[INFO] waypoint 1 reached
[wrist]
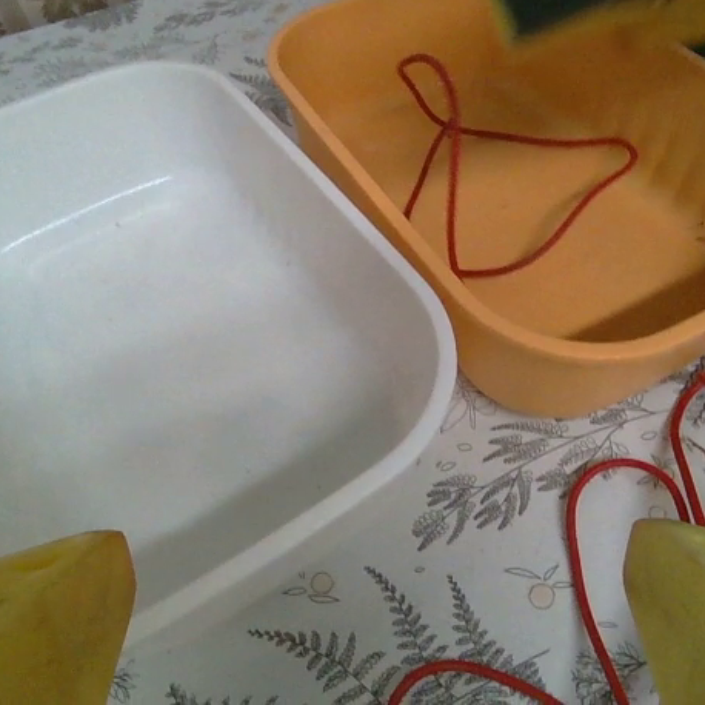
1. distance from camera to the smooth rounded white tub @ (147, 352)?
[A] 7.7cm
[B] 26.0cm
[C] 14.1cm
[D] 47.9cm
B
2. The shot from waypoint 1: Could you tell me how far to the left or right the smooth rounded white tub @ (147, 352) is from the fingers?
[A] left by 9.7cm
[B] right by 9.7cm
A
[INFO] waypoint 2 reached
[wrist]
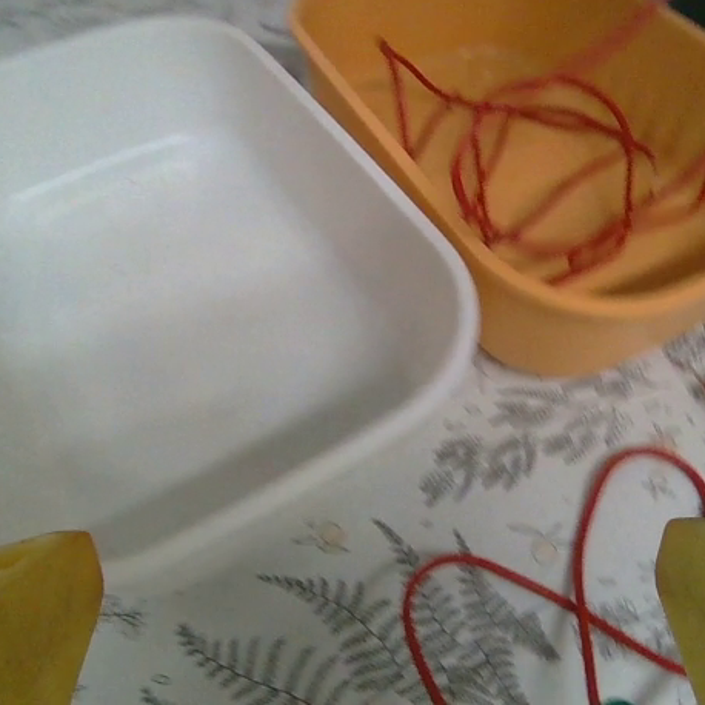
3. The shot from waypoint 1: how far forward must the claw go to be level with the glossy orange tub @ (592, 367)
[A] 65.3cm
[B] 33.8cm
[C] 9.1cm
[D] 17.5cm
C
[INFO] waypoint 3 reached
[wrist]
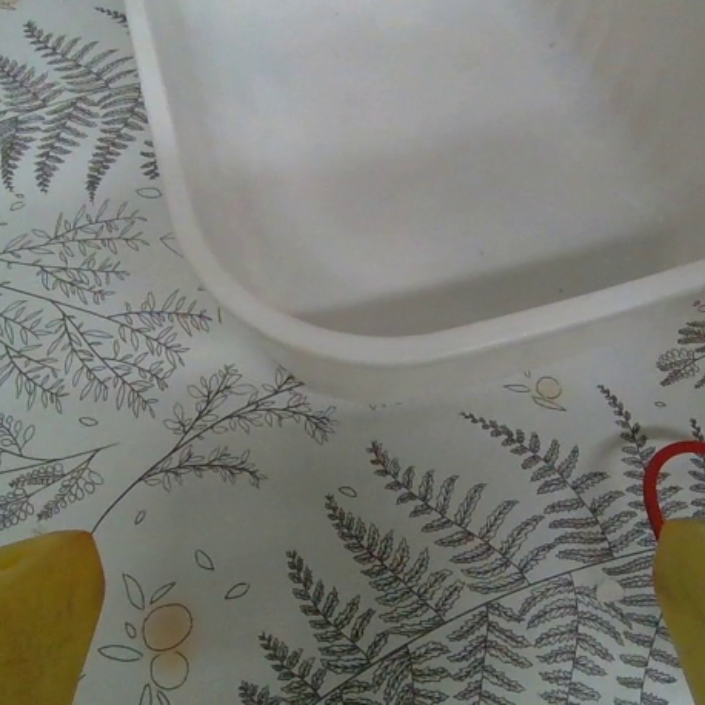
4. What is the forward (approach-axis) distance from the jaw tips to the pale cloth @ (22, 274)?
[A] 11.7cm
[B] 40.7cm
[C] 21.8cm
A
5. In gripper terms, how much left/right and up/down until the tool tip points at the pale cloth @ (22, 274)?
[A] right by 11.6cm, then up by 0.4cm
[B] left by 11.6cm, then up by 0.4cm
B
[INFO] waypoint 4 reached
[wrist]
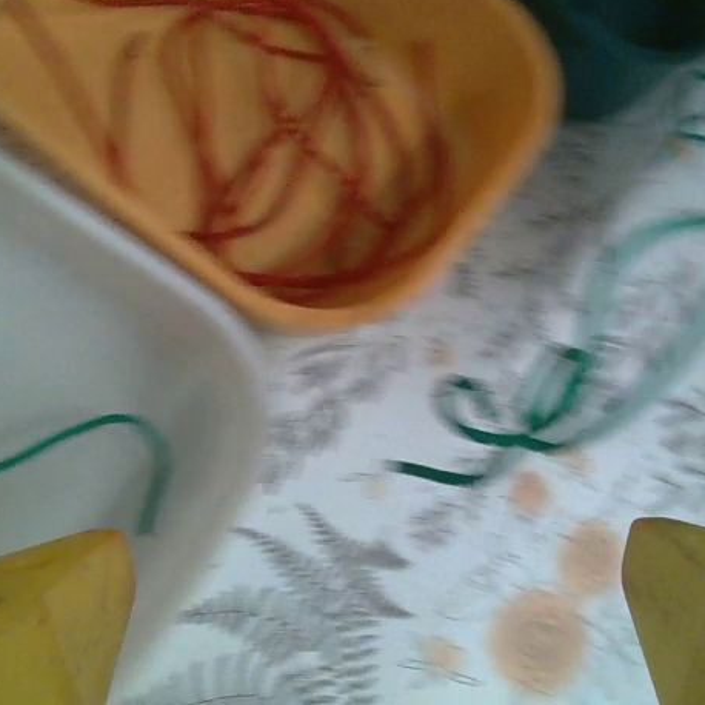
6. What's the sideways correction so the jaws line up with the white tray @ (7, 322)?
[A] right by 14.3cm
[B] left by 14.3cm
B
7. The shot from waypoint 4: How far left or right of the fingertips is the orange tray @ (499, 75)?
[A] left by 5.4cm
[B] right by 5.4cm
B
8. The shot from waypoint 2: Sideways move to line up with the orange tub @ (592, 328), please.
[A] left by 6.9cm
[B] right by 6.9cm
B
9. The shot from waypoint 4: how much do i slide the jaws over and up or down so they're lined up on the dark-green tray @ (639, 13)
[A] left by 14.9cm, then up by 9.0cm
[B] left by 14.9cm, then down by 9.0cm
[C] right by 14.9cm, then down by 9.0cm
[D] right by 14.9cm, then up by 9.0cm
D
